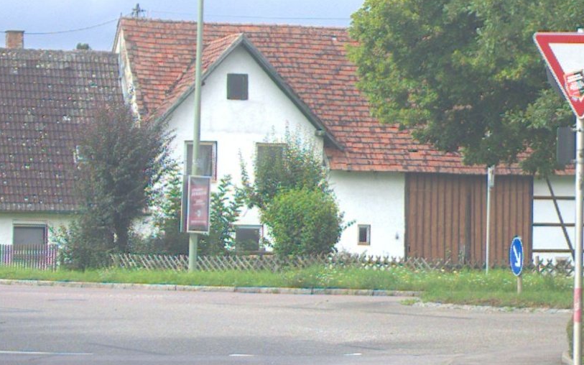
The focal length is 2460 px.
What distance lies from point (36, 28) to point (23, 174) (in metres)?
6.39

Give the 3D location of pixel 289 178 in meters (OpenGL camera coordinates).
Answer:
(-0.08, 0.11, -65.62)

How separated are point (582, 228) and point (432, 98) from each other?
41.4 metres

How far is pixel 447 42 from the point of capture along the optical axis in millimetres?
40071

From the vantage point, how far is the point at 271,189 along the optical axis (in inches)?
2511

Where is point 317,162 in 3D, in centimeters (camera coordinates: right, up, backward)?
(69, 51, -6592)

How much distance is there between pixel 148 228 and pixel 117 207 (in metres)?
1.06

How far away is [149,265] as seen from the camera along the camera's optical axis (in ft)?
178

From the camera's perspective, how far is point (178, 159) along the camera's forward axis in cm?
6257

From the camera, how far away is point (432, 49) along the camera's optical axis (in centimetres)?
3946

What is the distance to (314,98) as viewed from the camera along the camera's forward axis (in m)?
77.5

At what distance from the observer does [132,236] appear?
61799mm

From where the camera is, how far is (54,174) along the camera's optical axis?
75.9 m

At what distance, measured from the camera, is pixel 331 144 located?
3057 inches

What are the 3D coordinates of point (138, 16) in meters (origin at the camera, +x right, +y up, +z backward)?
(-4.97, 5.37, -80.08)
